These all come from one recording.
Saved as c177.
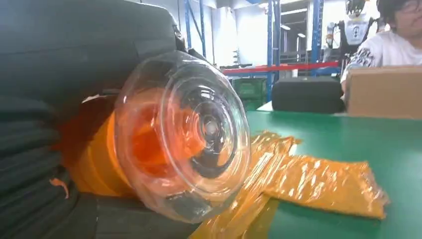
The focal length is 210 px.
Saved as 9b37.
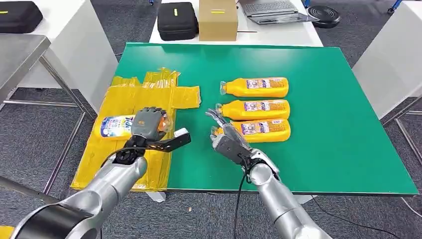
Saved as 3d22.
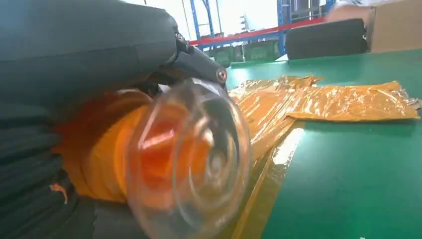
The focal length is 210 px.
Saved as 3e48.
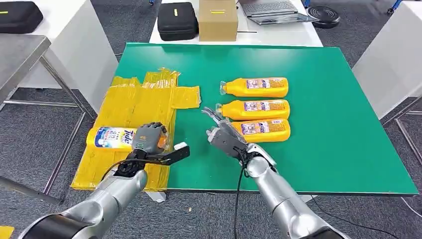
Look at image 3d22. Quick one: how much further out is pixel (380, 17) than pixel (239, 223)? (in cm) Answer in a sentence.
The depth of pixel (380, 17) exceeds that of pixel (239, 223) by 41.6 centimeters.
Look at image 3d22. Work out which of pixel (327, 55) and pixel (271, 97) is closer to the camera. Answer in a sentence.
Out of pixel (327, 55) and pixel (271, 97), closest to the camera is pixel (271, 97).
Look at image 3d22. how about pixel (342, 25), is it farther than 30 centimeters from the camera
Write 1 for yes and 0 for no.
1
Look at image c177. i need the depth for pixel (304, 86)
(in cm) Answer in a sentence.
Measured from the camera, pixel (304, 86) is 69.6 centimeters away.
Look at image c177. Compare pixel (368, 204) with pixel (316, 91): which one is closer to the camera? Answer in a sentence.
In the comparison between pixel (368, 204) and pixel (316, 91), the closer to the camera is pixel (368, 204).
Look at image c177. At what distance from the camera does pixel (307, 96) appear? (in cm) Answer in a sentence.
Looking through the camera, pixel (307, 96) is about 69.5 centimeters away.
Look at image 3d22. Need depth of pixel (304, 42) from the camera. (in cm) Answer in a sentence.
In camera coordinates, pixel (304, 42) has a depth of 68.2 centimeters.
